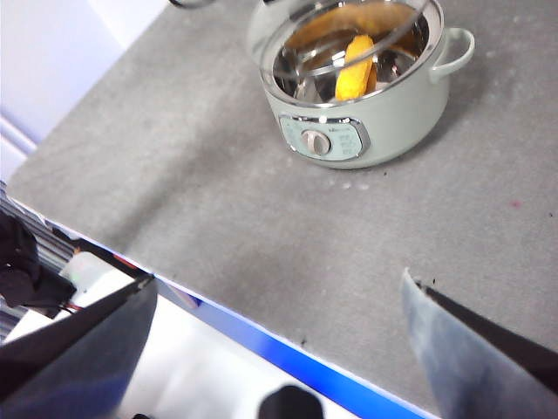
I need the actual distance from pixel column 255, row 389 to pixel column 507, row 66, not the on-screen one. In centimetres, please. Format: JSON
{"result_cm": 55.2}
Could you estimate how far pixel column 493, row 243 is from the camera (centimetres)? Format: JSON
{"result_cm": 43.8}
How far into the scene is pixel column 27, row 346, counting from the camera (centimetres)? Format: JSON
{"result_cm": 8.2}
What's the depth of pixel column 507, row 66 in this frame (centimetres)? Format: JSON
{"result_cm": 56.5}
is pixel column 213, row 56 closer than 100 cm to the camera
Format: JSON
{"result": true}
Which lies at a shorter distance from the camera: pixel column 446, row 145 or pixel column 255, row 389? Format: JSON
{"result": "pixel column 255, row 389"}
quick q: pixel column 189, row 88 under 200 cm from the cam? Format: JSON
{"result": true}
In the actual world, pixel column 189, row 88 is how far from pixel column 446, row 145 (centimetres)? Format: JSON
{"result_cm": 51.7}
